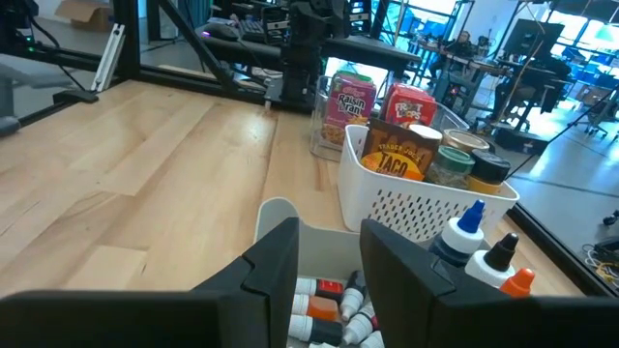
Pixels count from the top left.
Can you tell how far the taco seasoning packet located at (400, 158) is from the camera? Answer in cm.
35.6cm

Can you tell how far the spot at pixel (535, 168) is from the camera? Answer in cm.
348.4cm

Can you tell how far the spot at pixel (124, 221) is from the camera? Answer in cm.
30.8cm

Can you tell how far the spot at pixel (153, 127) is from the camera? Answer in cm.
50.2cm

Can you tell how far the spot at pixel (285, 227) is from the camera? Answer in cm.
9.5cm

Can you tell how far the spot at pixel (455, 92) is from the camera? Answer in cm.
437.1cm

